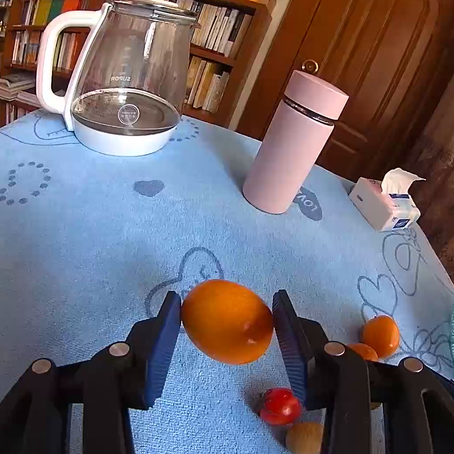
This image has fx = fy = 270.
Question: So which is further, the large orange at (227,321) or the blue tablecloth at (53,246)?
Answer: The blue tablecloth

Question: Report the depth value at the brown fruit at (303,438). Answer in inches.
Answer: 4.8 inches

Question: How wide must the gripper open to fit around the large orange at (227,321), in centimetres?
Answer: 4.2 centimetres

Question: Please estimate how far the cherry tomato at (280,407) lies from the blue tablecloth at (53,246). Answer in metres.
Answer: 0.195 metres

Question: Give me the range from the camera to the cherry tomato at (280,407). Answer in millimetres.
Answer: 135 millimetres

